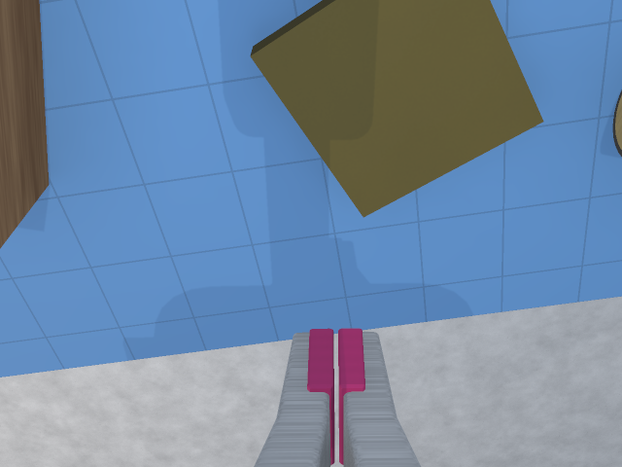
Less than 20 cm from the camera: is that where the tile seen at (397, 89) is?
yes
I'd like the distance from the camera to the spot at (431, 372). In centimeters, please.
~141.4 cm
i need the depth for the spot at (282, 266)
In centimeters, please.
~20.8 cm
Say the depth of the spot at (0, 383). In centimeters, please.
~142.9 cm
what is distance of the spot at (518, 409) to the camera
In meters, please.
~1.491 m
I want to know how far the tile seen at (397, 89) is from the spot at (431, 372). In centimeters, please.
~133.4 cm
